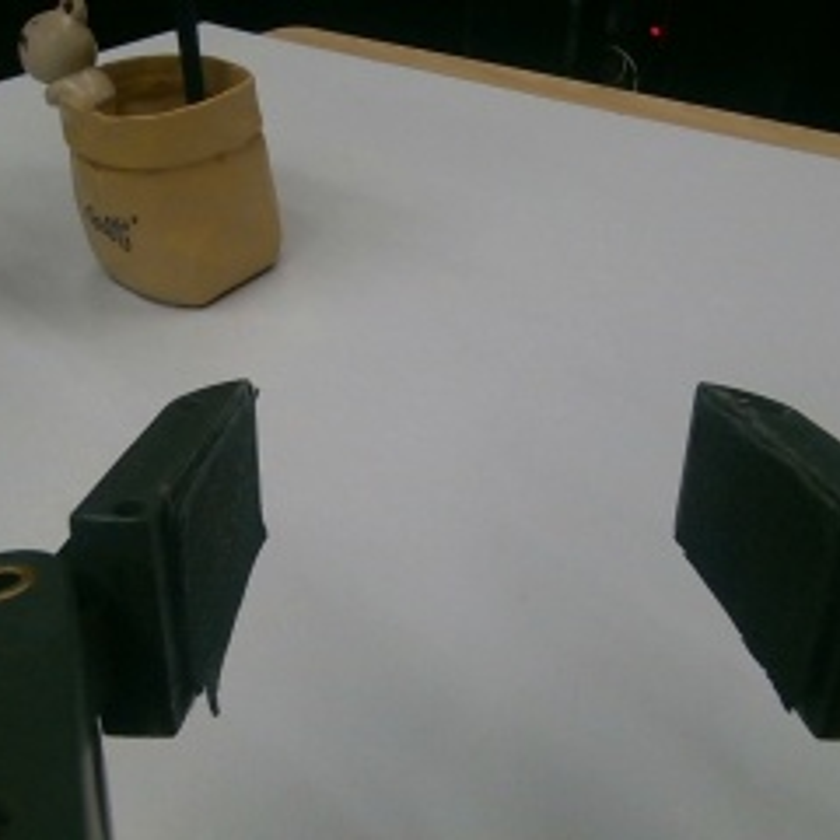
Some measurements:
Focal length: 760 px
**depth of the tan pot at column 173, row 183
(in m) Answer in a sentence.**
The depth of the tan pot at column 173, row 183 is 0.272 m.

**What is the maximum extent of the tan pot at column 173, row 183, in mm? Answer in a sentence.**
The true length of the tan pot at column 173, row 183, not its pixel size, is 104 mm.

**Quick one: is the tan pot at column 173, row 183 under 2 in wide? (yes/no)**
no

